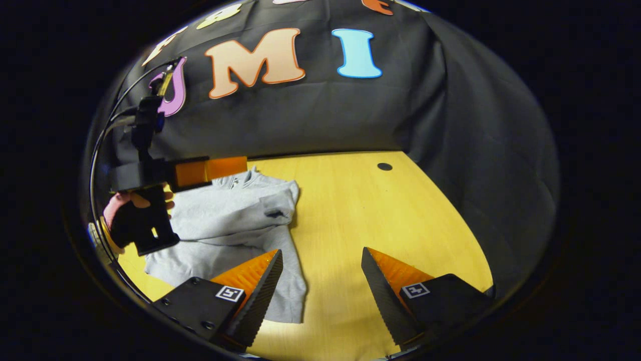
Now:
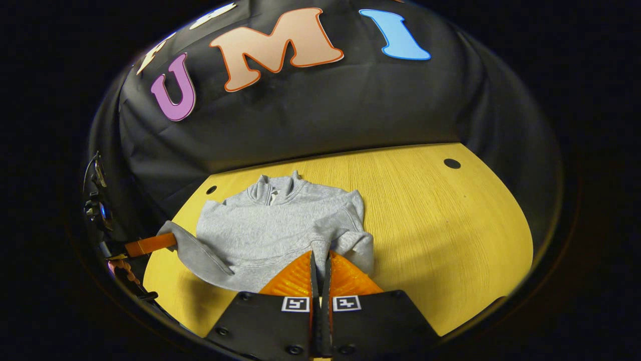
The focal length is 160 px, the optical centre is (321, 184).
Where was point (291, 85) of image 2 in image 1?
[260, 97]
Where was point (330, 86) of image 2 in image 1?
[290, 100]
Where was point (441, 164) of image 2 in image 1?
[374, 166]
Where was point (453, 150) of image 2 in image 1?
[391, 156]
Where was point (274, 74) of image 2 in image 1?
[248, 88]
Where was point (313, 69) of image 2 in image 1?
[279, 86]
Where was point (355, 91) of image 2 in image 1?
[309, 105]
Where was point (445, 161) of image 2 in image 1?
[379, 164]
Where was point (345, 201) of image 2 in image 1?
[285, 187]
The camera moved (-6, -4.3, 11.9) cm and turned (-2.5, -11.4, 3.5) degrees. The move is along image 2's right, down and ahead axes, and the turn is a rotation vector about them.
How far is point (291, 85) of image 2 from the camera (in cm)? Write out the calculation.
In image 1: (260, 97)
Lens distortion: too large to triangulate
Estimated depth: about 38.1 cm
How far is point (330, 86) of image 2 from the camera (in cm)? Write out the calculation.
In image 1: (290, 100)
Lens distortion: too large to triangulate
Estimated depth: about 37.6 cm
